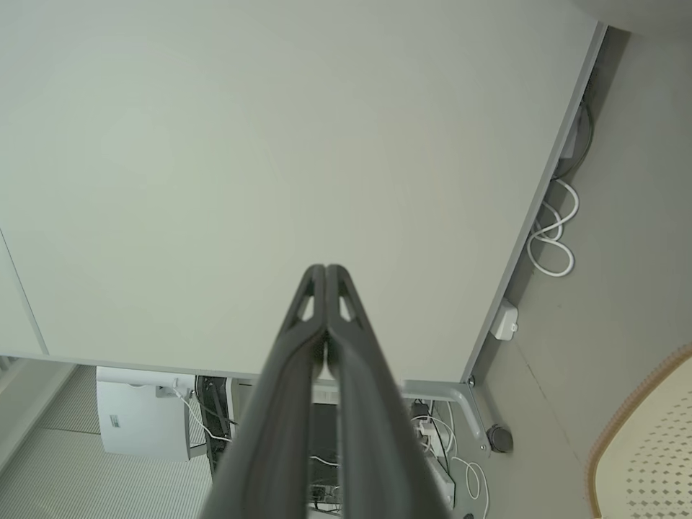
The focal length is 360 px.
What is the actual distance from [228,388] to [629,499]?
0.986 m

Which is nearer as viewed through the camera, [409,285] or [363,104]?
[363,104]

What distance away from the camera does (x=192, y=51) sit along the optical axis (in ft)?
1.889

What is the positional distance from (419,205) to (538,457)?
61.6cm

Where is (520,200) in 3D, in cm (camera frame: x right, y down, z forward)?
(36.0, -12.4, 74.8)

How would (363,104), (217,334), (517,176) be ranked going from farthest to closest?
(217,334) > (517,176) > (363,104)

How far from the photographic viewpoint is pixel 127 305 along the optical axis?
84.6 cm

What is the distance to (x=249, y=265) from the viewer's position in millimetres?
803

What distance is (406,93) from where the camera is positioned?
0.632 meters

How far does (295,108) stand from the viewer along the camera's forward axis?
2.080 feet

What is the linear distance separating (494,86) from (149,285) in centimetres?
84.2

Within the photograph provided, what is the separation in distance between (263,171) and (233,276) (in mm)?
266

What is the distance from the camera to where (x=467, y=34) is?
0.588 metres

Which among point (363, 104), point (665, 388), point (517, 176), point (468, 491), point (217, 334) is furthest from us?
point (468, 491)

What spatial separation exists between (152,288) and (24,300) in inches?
13.47

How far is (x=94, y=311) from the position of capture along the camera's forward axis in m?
0.854

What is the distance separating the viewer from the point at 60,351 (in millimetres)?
919

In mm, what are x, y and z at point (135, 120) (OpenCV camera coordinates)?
(-390, -258, 626)

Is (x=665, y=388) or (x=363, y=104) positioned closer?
(x=665, y=388)

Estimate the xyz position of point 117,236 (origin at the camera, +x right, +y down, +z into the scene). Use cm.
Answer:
(-50.5, -5.0, 74.9)

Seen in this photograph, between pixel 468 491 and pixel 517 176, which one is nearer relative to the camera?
pixel 517 176

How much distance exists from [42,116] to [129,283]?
0.387 m

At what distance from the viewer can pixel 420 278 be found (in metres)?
0.840
